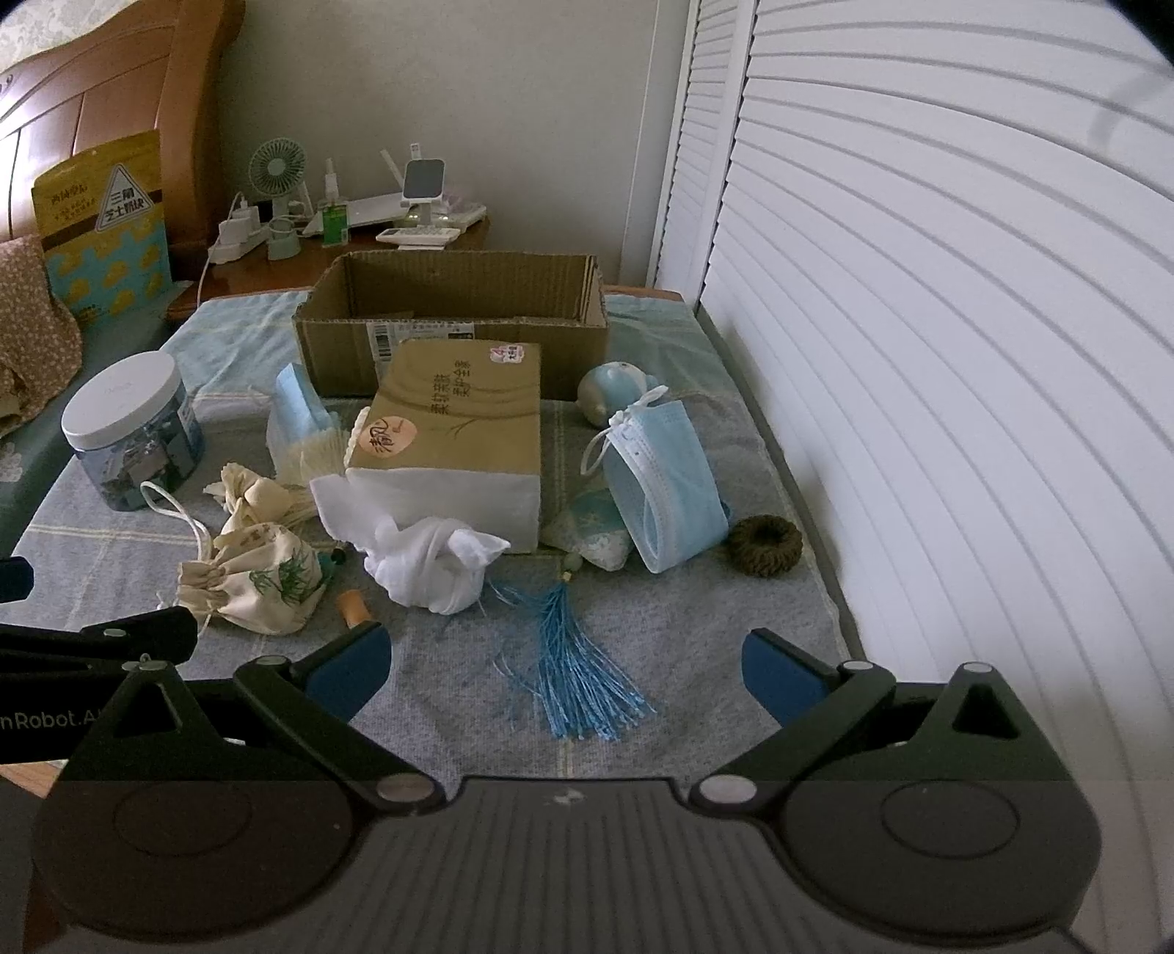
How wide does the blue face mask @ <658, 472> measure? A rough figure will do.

55 mm.

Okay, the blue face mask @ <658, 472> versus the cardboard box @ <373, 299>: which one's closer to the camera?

The blue face mask.

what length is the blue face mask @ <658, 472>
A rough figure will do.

86 mm.

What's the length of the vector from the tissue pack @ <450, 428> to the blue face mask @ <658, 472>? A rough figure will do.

106 mm.

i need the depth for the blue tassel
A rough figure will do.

234 mm.

